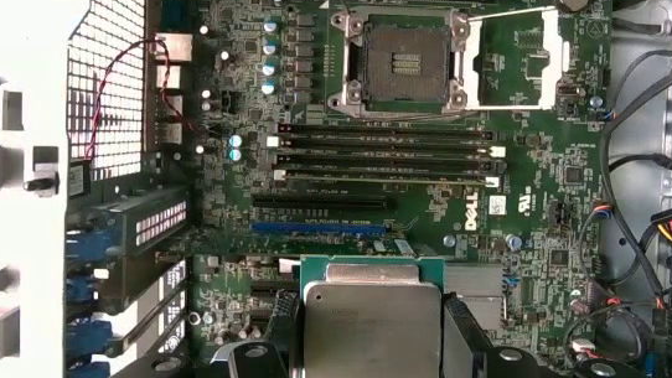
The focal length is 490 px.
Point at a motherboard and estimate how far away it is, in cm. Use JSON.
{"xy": [396, 93], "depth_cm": 33.5}
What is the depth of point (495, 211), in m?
0.342
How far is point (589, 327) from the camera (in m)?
0.346
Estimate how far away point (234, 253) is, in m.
0.268
